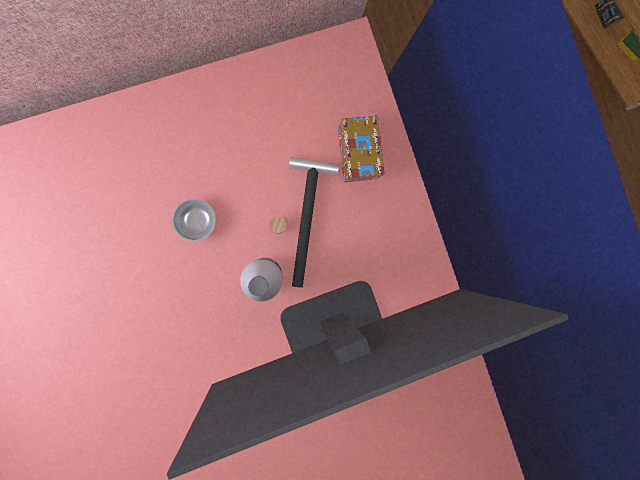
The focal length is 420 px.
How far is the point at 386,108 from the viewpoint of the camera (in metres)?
0.990

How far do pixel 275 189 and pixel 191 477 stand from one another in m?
0.667

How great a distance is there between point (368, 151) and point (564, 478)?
112.8 cm

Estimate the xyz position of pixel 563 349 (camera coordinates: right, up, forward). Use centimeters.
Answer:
(58.7, -26.4, 101.9)

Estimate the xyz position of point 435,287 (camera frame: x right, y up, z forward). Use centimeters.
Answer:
(27.1, -11.2, 99.4)

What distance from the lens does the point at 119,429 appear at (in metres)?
0.924

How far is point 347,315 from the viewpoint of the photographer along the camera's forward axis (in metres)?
0.964

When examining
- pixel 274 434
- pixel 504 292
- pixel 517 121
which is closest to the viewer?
pixel 274 434

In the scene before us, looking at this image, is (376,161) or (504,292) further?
(504,292)

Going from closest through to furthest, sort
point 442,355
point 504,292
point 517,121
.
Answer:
point 442,355 < point 517,121 < point 504,292

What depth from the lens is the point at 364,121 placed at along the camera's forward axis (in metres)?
0.912

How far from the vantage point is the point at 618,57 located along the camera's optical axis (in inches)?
78.60

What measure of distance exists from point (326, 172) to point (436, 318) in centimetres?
40.2

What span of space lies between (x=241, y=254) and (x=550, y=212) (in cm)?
67.3

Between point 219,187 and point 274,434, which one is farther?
point 219,187

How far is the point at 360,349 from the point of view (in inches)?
27.27

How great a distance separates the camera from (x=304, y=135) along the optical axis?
0.971 metres

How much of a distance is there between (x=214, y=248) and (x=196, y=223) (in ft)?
0.223

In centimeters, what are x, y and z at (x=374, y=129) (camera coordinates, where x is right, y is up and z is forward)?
(11.8, 23.9, 91.3)

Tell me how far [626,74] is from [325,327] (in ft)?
6.766

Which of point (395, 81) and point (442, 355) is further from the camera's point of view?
point (395, 81)

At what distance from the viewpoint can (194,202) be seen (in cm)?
92.9

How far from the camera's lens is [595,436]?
1.012 m
